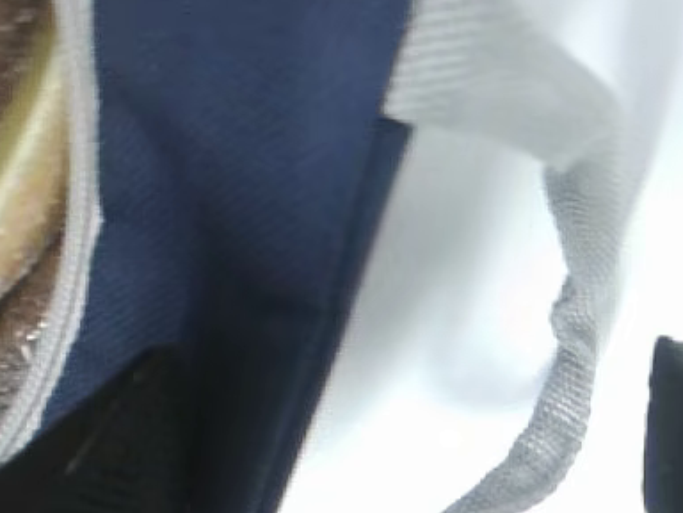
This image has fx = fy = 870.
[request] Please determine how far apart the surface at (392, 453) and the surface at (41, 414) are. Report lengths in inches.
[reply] 5.1 in
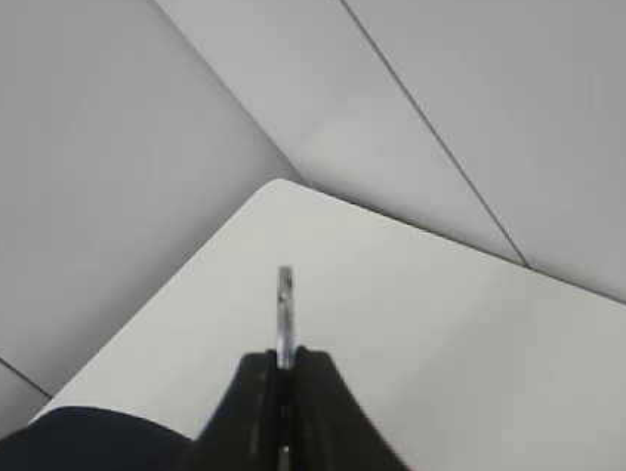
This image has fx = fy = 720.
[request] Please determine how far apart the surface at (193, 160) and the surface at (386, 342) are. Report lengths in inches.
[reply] 15.9 in
